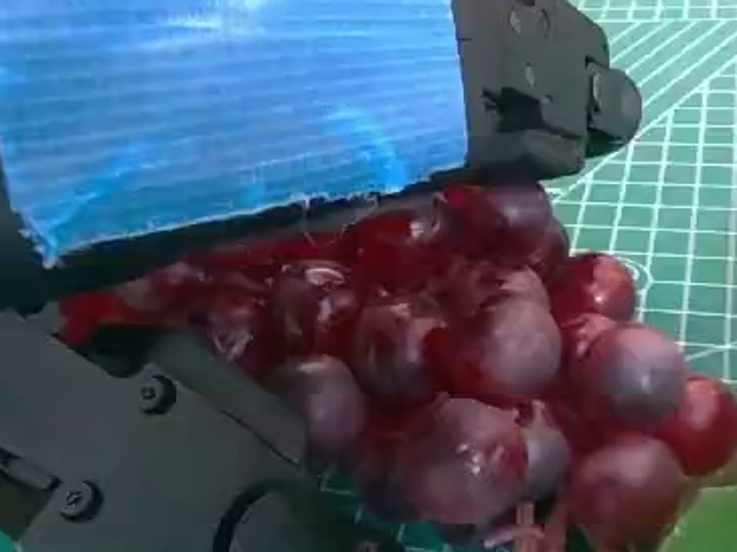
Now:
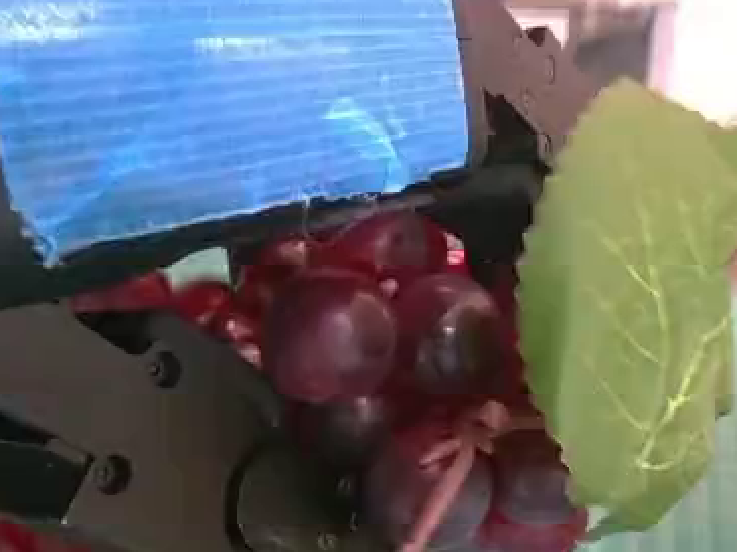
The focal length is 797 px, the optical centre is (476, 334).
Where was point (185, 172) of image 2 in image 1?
on the gripper
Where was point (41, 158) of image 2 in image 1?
on the gripper
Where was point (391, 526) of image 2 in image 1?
moved
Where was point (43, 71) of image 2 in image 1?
on the gripper
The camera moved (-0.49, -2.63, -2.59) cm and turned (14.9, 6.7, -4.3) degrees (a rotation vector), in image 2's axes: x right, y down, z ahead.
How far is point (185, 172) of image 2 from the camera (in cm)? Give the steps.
Same point in image 1: it moves with the camera, so can't triangulate
Estimated depth: about 6.0 cm
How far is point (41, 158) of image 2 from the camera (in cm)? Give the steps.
Same point in image 1: it moves with the camera, so can't triangulate
Estimated depth: about 5.2 cm
